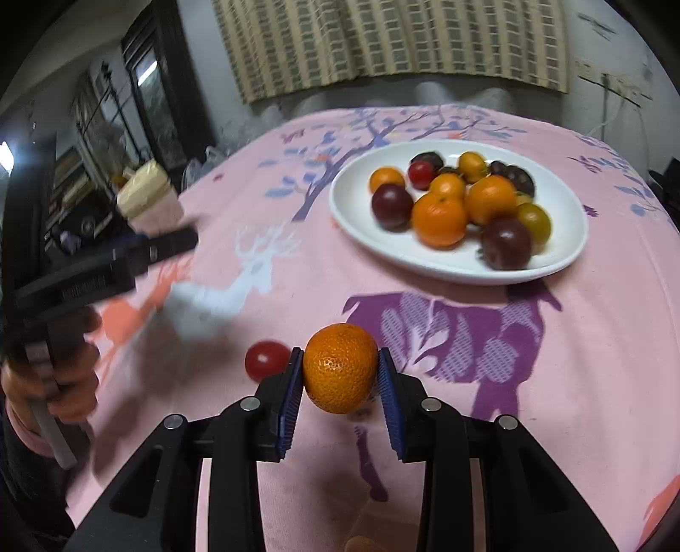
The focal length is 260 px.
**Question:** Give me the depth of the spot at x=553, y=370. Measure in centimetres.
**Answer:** About 11.6 cm.

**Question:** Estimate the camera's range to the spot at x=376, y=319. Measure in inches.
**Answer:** About 6.8 in.

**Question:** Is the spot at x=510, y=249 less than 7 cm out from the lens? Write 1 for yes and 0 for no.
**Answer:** 0

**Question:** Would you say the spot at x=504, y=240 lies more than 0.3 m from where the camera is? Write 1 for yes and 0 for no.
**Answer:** 0

